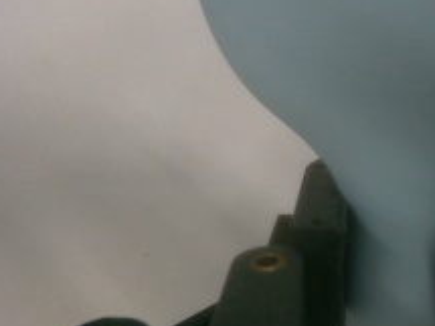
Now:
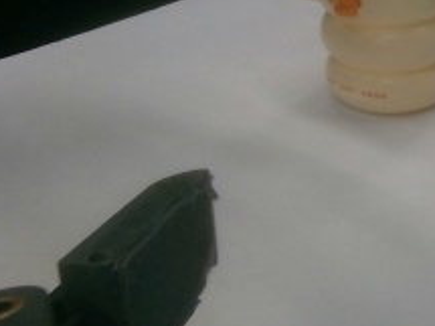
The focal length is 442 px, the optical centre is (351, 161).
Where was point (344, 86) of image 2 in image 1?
hidden
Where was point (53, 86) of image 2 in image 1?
[45, 20]
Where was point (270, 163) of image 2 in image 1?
hidden
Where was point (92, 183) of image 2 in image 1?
[116, 185]
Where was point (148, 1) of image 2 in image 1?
out of view
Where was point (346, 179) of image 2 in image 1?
out of view
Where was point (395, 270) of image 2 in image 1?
out of view
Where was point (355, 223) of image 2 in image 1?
out of view
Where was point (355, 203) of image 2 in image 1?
out of view
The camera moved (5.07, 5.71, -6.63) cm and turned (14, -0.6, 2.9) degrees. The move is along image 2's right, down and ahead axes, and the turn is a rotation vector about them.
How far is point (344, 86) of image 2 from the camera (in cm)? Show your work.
In image 1: hidden, so can't triangulate
Depth by eye ≈ 31.4 cm
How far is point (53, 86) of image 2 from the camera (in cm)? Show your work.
In image 1: (45, 20)
Lens distortion: small
Corrected for the turn = (45, 20) rotated by (-14, 0.6, -2.9) degrees = (60, 148)
Parallax in y = 148 - 86 = 62 px
Pixels from centre = 148 - 161 = -13 px
Depth = (focal length · move down - pixels from centre · move ahead) / parallax = (442 · 5.71 - (-13) · (-6.63)) / 62 = (2523.82 - 86.19) / 62 = 2437.63 / 62 = 39.3 cm
